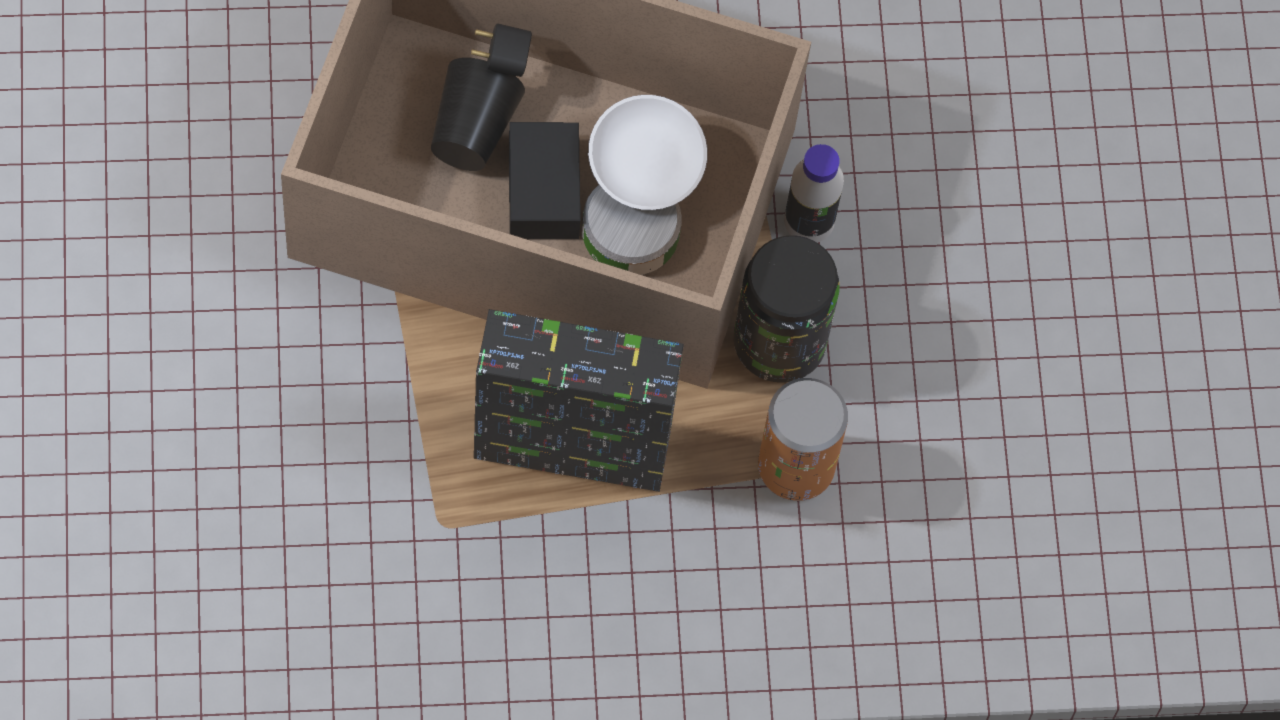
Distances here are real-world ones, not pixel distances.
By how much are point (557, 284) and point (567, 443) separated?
5.21 inches

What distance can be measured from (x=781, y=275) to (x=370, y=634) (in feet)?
1.488

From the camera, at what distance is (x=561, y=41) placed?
3.547 meters

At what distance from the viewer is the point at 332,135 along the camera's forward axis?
3.488 m

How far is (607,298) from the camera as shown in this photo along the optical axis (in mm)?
3375

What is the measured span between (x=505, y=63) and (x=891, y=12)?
0.372m

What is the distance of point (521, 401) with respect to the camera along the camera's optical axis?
10.860 ft

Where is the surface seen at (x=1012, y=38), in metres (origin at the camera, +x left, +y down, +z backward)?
(-0.332, -0.287, -3.627)

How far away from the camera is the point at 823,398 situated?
3.353 meters

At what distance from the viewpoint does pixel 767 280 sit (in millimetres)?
3368

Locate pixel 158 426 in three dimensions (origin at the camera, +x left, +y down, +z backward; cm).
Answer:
(40.8, 5.6, -344.6)

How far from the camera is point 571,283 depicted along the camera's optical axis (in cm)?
337.0

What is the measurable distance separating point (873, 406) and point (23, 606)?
738 millimetres

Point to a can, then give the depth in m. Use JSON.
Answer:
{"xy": [802, 439], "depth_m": 3.338}

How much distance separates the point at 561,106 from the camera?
3576mm

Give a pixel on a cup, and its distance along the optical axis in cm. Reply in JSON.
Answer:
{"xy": [473, 113], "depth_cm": 349.8}
